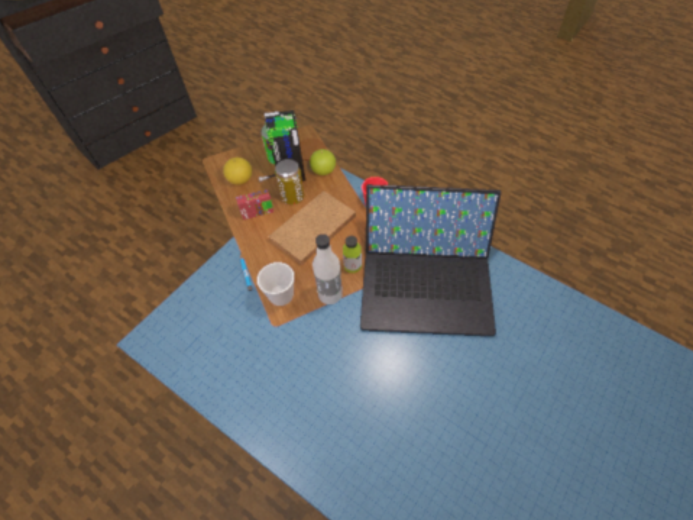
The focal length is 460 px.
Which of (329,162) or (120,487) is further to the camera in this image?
(120,487)

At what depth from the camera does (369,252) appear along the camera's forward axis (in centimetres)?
119.5

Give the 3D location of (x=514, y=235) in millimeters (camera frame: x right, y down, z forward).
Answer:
(741, -109, 1957)

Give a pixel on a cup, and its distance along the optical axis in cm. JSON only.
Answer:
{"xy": [277, 283], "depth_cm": 115.9}

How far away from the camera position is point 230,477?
149.6cm

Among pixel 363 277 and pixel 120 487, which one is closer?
pixel 363 277

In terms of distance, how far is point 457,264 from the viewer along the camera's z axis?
3.825ft

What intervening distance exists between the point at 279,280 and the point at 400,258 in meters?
0.311

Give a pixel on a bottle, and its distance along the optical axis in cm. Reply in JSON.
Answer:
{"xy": [327, 271], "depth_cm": 101.5}

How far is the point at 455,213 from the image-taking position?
110.3 centimetres

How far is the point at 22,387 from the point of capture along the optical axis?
1698 millimetres

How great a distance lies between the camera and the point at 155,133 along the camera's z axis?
2350mm

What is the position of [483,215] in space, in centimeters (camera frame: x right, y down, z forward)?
(33.9, -11.1, 109.8)

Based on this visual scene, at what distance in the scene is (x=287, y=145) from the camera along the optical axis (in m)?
1.241

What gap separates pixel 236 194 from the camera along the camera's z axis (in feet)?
4.419

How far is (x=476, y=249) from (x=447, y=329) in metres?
0.231

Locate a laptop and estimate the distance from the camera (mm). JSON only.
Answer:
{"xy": [428, 260], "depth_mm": 1179}

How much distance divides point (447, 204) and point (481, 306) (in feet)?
0.857

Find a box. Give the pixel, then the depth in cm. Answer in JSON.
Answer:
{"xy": [284, 138], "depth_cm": 121.9}

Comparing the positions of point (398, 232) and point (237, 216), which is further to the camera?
point (237, 216)

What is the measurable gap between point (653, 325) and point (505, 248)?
63.4 cm
